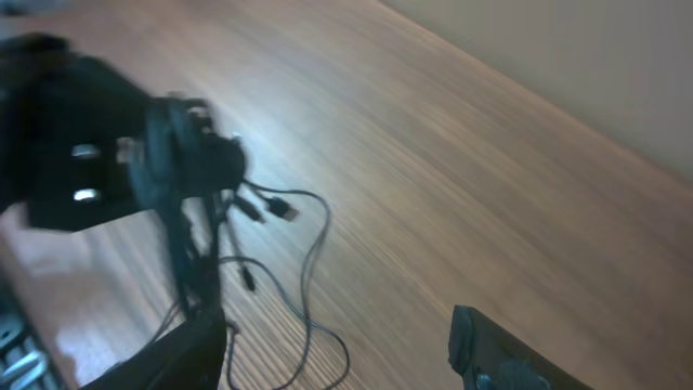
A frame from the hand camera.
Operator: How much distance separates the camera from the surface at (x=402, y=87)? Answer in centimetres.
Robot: Its depth is about 58.2 centimetres.
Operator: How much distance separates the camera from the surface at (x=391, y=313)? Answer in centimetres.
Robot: Its depth is about 41.5 centimetres.
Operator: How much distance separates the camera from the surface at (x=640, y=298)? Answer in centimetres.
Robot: Its depth is about 41.9 centimetres.
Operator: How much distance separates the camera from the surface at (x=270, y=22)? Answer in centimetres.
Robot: Its depth is about 66.2 centimetres.
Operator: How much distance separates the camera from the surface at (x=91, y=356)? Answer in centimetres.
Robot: Its depth is about 39.7 centimetres.
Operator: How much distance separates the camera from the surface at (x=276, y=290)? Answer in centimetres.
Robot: Its depth is about 42.9 centimetres.
